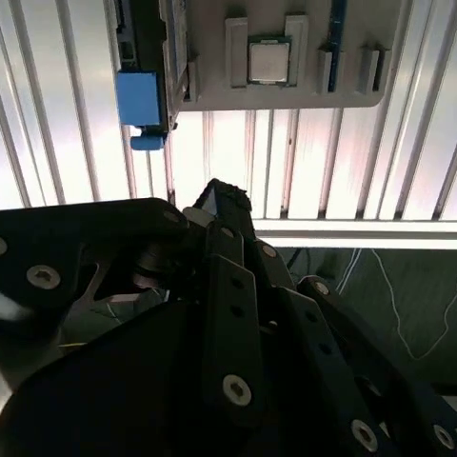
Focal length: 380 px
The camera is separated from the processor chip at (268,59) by 30.9 cm.
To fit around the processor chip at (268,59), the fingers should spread 3.3 cm.
